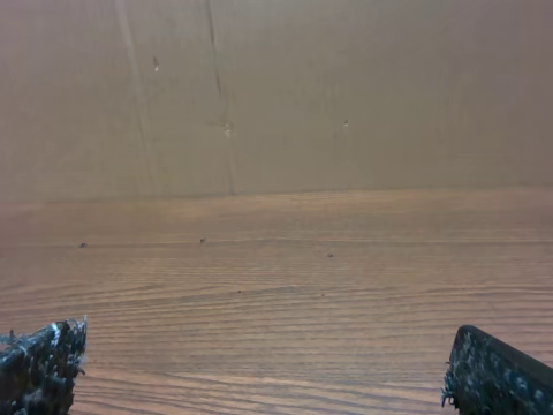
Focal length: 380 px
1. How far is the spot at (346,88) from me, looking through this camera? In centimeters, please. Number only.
56.4
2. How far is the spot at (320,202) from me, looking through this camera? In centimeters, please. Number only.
59.2
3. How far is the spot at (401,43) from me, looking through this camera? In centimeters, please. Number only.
53.1
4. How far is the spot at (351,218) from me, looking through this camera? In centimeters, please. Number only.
53.5
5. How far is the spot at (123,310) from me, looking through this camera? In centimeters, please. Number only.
40.0
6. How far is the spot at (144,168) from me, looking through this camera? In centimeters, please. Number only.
65.9
